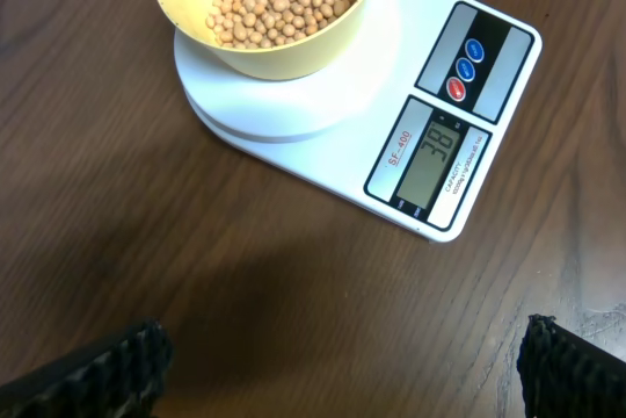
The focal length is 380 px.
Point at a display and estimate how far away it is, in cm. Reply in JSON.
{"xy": [439, 143], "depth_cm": 22.4}
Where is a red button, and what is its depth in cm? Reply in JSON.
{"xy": [455, 86], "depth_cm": 23.0}
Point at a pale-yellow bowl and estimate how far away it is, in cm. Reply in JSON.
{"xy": [295, 59], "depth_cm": 18.8}
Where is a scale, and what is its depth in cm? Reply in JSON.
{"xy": [383, 128], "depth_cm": 22.5}
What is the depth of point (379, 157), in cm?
22.2
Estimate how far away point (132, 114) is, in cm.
26.9
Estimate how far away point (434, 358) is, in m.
0.214
